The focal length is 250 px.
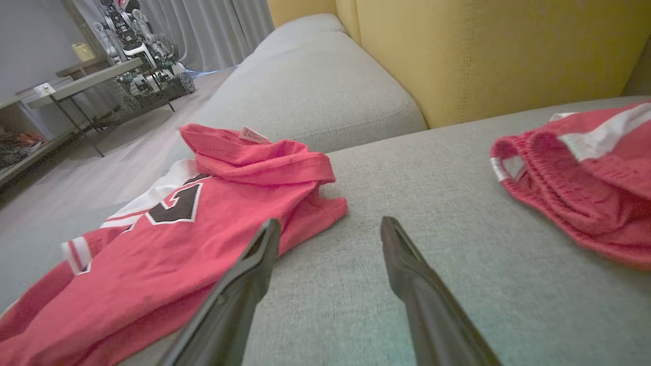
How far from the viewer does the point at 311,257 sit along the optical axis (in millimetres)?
185

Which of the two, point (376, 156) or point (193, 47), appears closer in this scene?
point (376, 156)

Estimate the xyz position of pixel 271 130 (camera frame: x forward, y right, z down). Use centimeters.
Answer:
(47.5, -10.2, -10.3)

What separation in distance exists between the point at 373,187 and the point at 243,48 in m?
3.211

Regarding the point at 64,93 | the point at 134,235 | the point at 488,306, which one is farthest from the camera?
the point at 64,93

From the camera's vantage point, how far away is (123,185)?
1.195 metres

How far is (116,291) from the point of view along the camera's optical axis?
155mm

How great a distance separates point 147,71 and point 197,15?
39.77 inches

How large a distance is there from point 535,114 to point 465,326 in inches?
13.80

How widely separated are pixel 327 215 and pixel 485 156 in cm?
15.8

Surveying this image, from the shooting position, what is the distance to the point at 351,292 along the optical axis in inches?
6.21

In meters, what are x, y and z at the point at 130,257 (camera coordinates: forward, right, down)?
(0.173, -0.137, 0.050)

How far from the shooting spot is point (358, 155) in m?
0.288

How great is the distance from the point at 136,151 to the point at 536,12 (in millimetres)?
1880

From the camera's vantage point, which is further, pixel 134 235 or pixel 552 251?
pixel 134 235

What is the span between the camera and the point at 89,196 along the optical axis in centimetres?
120.4

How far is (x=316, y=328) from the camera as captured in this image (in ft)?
0.480

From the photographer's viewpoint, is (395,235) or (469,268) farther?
(469,268)

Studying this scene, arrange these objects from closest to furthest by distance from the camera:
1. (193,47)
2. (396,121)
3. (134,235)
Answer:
(134,235), (396,121), (193,47)

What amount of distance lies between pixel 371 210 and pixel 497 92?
0.318 meters

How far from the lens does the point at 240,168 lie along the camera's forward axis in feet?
0.706

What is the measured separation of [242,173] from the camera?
8.23 inches

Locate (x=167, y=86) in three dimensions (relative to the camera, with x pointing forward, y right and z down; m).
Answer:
(2.231, -1.435, -0.904)
